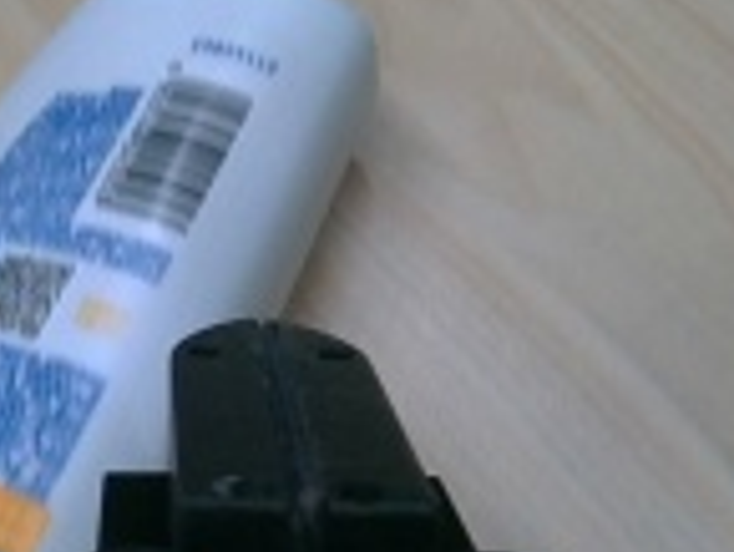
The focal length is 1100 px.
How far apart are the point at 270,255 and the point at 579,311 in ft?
0.179

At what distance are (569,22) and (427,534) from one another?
16.3 centimetres

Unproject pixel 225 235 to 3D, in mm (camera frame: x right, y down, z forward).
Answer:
(-20, -6, 154)

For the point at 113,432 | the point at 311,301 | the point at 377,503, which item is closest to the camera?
the point at 377,503

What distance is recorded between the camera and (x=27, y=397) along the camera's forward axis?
13.4 cm

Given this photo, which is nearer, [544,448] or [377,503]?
[377,503]

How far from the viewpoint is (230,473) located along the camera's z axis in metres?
0.078

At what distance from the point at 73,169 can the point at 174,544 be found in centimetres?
9.2

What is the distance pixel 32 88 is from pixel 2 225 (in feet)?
0.102

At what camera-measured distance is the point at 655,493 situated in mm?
169

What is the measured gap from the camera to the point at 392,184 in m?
0.200

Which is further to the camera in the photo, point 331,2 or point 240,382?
point 331,2

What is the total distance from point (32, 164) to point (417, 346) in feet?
0.222

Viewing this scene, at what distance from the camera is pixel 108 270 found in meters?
0.145

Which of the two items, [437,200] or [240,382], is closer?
[240,382]

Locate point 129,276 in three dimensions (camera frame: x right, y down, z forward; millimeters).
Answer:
(-32, 0, 145)

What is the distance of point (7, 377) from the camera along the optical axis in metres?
0.135

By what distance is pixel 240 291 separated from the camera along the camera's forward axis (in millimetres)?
154

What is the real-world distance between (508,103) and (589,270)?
0.125 feet

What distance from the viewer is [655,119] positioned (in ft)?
0.688

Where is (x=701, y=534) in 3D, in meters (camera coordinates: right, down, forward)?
(0.046, 0.037, 0.166)

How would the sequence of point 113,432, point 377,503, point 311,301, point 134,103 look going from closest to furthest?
point 377,503 < point 113,432 < point 134,103 < point 311,301

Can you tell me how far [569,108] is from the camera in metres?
0.211
